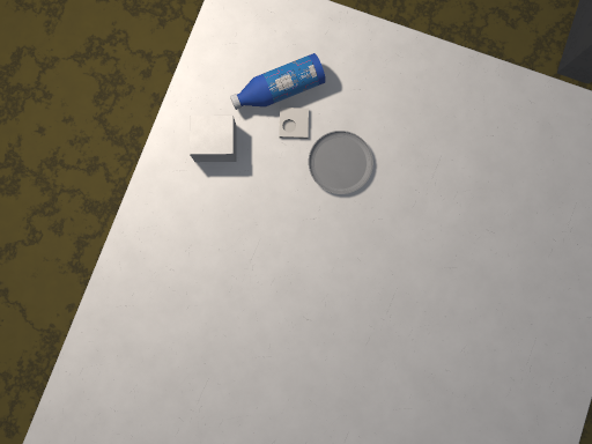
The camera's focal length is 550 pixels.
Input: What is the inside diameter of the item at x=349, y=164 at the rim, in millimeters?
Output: 128
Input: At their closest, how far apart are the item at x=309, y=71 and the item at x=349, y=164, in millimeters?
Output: 97
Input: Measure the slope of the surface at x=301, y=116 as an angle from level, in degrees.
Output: 1
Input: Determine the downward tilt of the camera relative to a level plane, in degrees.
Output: 83
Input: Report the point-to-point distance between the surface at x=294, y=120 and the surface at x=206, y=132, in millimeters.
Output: 185
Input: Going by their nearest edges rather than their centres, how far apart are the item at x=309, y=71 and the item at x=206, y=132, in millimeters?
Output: 22
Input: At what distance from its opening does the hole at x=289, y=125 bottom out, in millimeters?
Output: 8
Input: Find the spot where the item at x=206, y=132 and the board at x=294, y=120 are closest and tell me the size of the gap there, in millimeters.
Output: 88
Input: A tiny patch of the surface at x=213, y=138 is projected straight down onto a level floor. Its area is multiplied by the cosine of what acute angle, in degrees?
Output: 0
